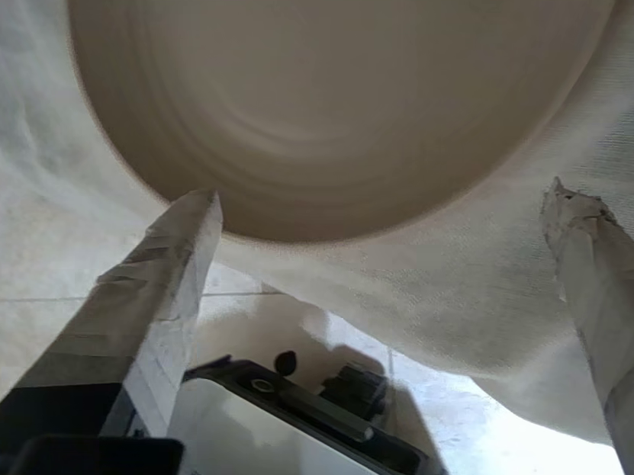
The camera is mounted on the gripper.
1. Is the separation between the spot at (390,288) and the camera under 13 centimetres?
No.
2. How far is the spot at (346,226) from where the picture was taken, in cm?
16.5 centimetres.
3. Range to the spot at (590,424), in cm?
17.1 centimetres.
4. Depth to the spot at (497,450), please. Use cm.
61.5 centimetres.
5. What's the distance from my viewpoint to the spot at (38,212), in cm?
90.0 centimetres.
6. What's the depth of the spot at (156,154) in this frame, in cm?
19.3 centimetres.
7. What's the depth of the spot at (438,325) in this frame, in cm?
18.0 centimetres.
